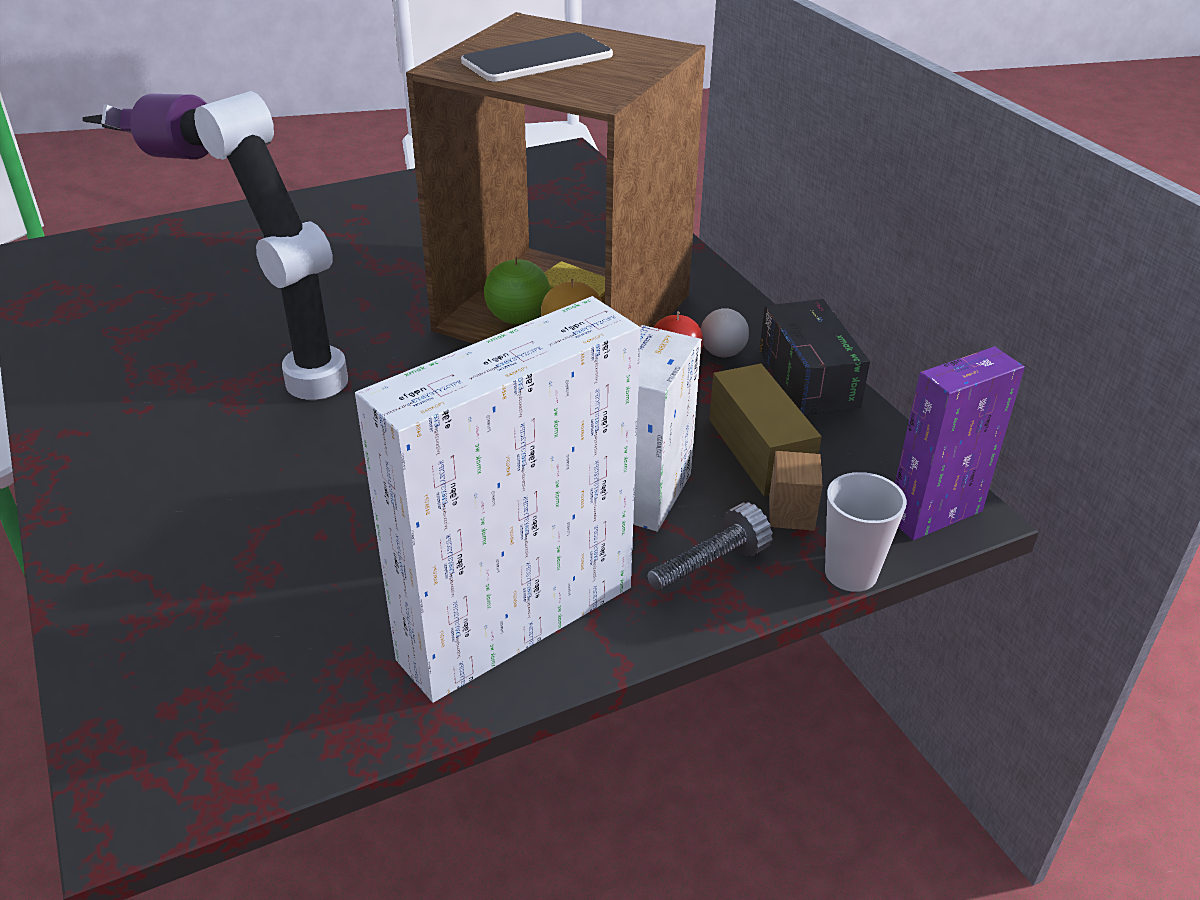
Question: how far away is the spot at pixel x=575, y=294 from the ball @ x=724, y=332
A rough figure will do.
Answer: about 18 cm

Question: For the log: distance between the block @ x=758, y=421 and the box @ x=813, y=356? A rough figure will do.
Answer: about 14 cm

Question: distance from camera to the ball @ x=724, y=332? A rough figure will do.
Answer: about 128 cm

Question: Can you measure the spot at pixel x=914, y=507 to the spot at pixel x=429, y=359? A rough figure will do.
Answer: about 58 cm

